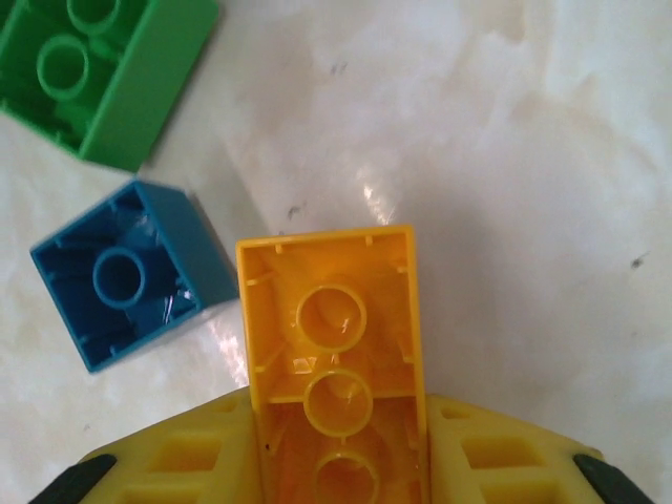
Prompt: Tell me the distance from the viewpoint to the green lego near 100,74. Answer in centimeters. If something is missing from the image, reply "missing".
Response: Seen from the camera, the green lego near 100,74 lies at a depth of 9.4 cm.

Prompt: what depth is pixel 83,306 at
Answer in centimeters.
Response: Relative to the camera, pixel 83,306 sits at a depth of 9.5 cm.

Prompt: distance from camera to the blue lego? Answer in centimeters. If something is missing from the image, reply "missing".
Response: Looking through the camera, the blue lego is about 9.7 cm away.

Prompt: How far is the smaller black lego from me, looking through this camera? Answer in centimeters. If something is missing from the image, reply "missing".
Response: missing

Prompt: How far is the yellow-orange lego from me, looking through this camera? Answer in centimeters. If something is missing from the image, reply "missing".
Response: The z-distance from the camera to the yellow-orange lego is 8.2 cm.

